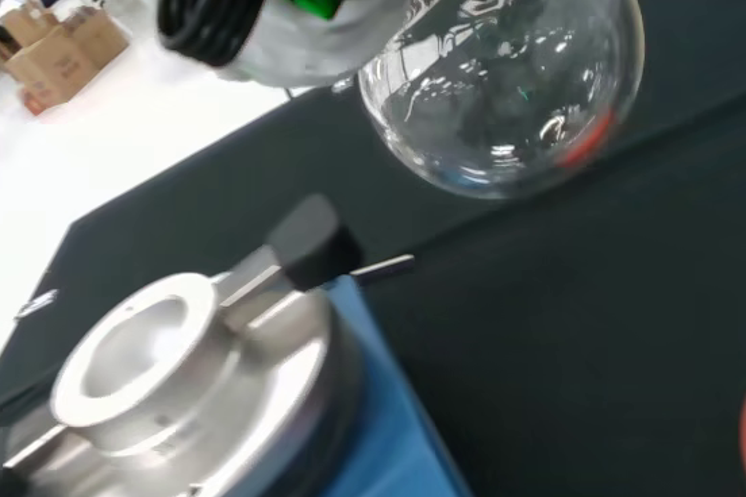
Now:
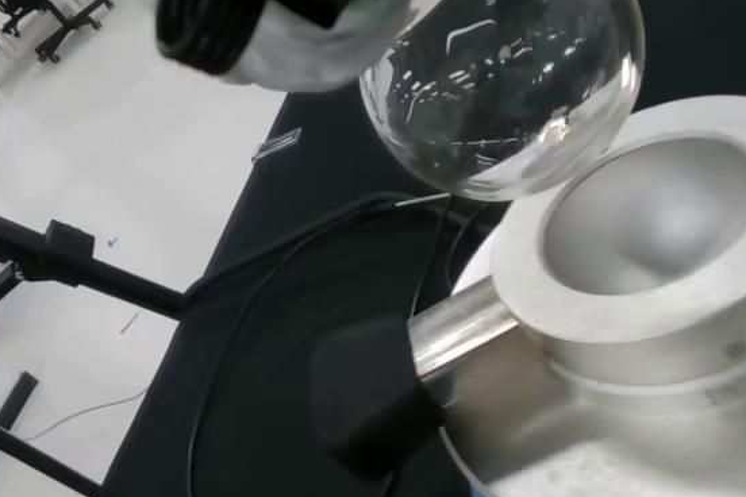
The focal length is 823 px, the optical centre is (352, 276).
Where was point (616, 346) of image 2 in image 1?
[97, 427]
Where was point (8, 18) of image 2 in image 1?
out of view
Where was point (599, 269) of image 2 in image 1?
[118, 383]
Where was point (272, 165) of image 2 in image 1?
[30, 322]
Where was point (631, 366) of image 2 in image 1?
[113, 438]
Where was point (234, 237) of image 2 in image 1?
out of view
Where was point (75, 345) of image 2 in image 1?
out of view
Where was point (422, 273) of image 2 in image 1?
hidden
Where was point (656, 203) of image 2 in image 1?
[156, 340]
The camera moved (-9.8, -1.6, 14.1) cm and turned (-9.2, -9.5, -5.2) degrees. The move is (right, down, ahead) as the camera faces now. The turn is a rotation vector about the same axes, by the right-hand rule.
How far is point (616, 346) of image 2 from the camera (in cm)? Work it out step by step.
In image 1: (97, 427)
Lens distortion: small
With the camera's turn undone = (97, 427) rotated by (9.2, 9.5, 5.2) degrees = (237, 274)
Shift in x = 237 − 616 = -379 px
Pixels from centre = 237 − 352 = -115 px
Depth = (focal length × move right − pixels from centre × move ahead) ÷ shift = (823 × (-9.8) − (-115) × 14.1) ÷ (-379) = (-8065.4 − (-1621.5)) ÷ (-379) = -6443.9 ÷ (-379) = 17.0 cm
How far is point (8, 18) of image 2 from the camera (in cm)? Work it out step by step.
In image 1: out of view, so can't triangulate
Depth ≈ 622.1 cm
